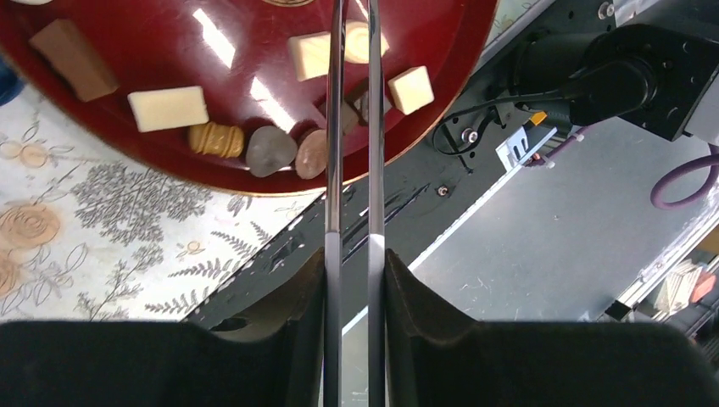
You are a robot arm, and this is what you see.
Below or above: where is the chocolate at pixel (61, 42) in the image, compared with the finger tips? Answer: The chocolate at pixel (61, 42) appears above the finger tips in the image.
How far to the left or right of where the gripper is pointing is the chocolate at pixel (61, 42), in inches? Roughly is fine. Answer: It's 5 in to the left.
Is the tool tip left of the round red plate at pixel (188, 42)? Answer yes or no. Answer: no
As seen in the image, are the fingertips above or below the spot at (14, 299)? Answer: In the image, the fingertips are above the spot at (14, 299).
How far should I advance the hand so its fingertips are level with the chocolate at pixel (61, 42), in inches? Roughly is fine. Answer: It's 3 in.
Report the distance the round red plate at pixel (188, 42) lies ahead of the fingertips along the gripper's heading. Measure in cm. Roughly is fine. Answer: About 12 cm along the axis.
